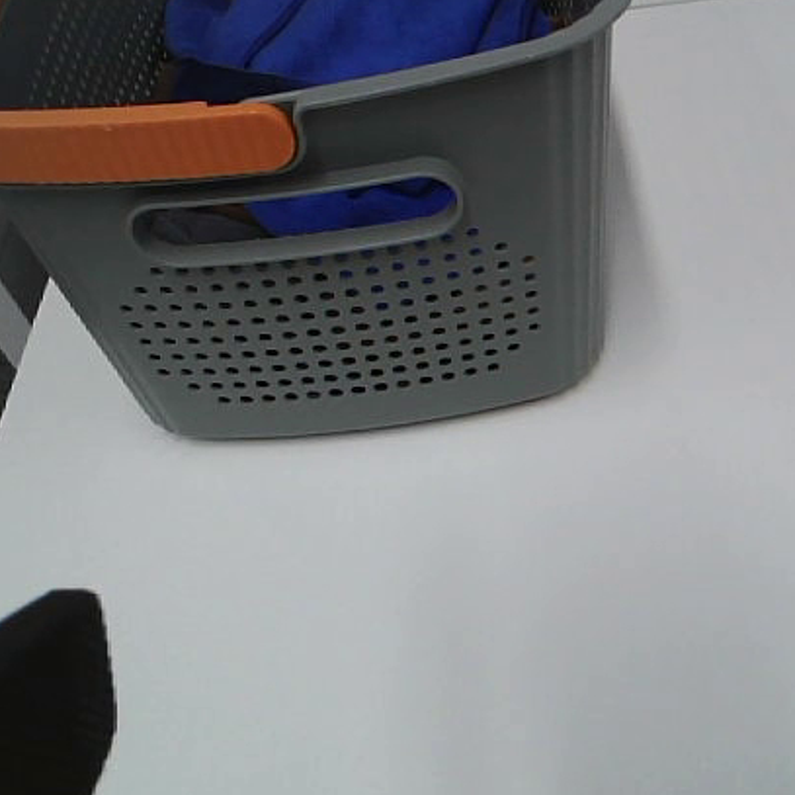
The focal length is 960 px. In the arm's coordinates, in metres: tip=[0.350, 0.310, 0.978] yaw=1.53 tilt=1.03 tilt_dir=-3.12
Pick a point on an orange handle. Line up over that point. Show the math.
Orange handle: at (84, 141)
Where the gripper would land: below the picture
Gap right in the picture ≈ -0.137 m
Gap up in the picture ≈ 0.210 m
Picture right, in the arm's axes = (cos(yaw), sin(yaw)) = (cos(1.53), sin(1.53)) = (0.041, 0.999)
Picture up, in the arm's axes = (-sin(yaw), cos(yaw)) = (-0.999, 0.041)
Move = gap right · picture right + gap up · picture up = -0.137 · (0.041, 0.999) + 0.210 · (-0.999, 0.041) = (-0.215, -0.128) m
Goal = tip + move = (0.350, 0.310) + (-0.215, -0.128) = (0.135, 0.182) m
Length of the move = √((-0.215)² + (-0.128)²) = 0.250 m
Already lined up (within 0.02 m)? 0.250 ≥ 0.02, so no
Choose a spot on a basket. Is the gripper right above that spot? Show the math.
Basket: at (377, 327)
Where the gripper would land: below the picture
Gap right in the picture ≈ -0.061 m
Gap up in the picture ≈ 0.221 m
Picture right, in the arm's axes = (cos(yaw), sin(yaw)) = (cos(1.53), sin(1.53)) = (0.041, 0.999)
Picture up, in the arm's axes = (-sin(yaw), cos(yaw)) = (-0.999, 0.041)
Move = gap right · picture right + gap up · picture up = -0.061 · (0.041, 0.999) + 0.221 · (-0.999, 0.041) = (-0.223, -0.052) m
Goal = tip + move = (0.350, 0.310) + (-0.223, -0.052) = (0.127, 0.258) m
Length of the move = √((-0.223)² + (-0.052)²) = 0.229 m
Lined up (within 0.02 m)? 0.229 ≥ 0.02, so no
